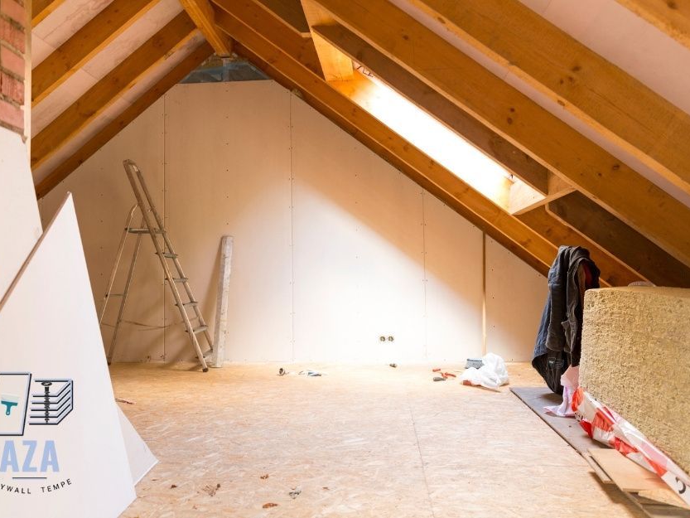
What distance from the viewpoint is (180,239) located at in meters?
5.38

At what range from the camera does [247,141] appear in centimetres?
539

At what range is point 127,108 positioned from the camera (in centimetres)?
525

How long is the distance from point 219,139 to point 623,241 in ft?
12.2

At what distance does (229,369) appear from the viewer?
16.3 ft

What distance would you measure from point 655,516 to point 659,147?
1.23 m

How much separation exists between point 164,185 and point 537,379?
3731 mm

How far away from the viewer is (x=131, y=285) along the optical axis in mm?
5347

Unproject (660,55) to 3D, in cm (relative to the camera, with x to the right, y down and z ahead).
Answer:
(95, -61, 173)

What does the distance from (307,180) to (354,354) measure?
1682 millimetres

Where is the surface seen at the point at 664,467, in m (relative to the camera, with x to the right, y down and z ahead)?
(1.12, 0.73, 2.01)

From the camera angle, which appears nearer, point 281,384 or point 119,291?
point 281,384

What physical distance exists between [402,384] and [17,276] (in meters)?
3.06

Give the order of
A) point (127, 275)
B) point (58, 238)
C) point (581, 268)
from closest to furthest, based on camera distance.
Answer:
point (58, 238), point (581, 268), point (127, 275)

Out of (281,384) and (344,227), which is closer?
(281,384)

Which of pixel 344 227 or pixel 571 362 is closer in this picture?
pixel 571 362

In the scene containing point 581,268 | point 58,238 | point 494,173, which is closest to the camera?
point 58,238

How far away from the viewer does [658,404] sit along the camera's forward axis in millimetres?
2042

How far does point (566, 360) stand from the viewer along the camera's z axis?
11.4ft

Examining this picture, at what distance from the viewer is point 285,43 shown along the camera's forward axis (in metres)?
4.02

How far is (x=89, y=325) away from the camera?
200cm

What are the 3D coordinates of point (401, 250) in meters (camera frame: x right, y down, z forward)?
(0.52, -0.08, 5.31)

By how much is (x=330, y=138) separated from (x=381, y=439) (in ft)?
10.5
